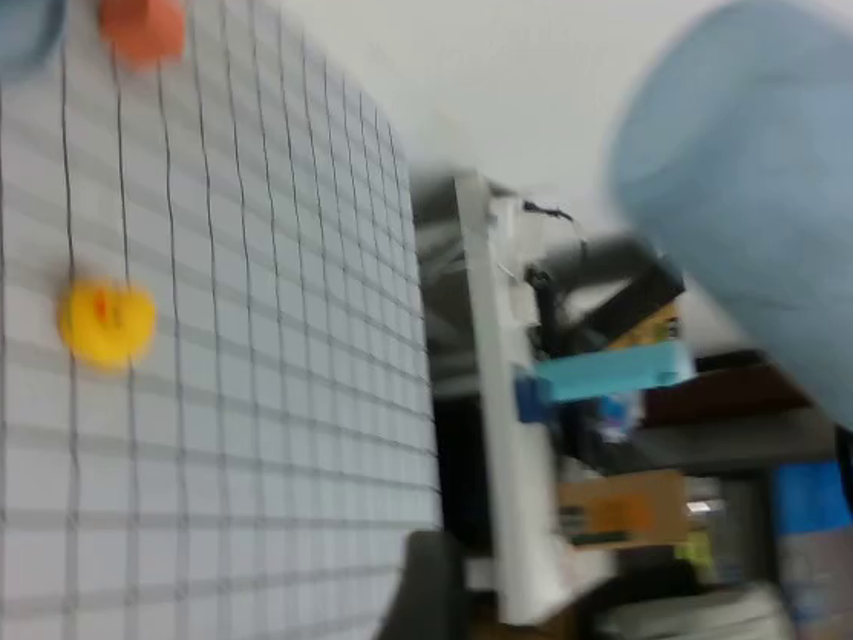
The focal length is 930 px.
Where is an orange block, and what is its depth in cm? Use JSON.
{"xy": [143, 23], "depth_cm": 56.3}
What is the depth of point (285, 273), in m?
0.720
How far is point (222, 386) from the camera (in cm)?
61.2
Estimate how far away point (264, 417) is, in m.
0.660
